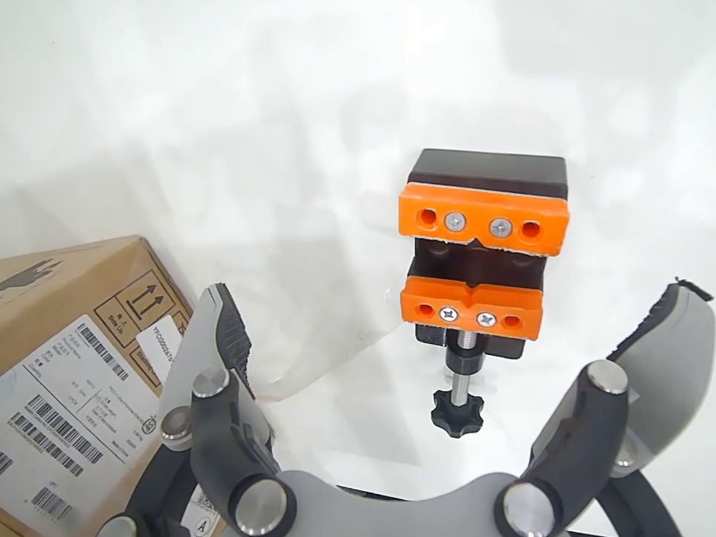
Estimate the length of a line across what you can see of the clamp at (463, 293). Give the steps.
Physical size ≈ 5.7 cm
Edges: (401, 293), (542, 293)
Size in the image = 542 − 401 = 141 px
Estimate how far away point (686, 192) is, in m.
0.143
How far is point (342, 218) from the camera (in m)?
0.198
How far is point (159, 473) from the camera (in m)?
0.082
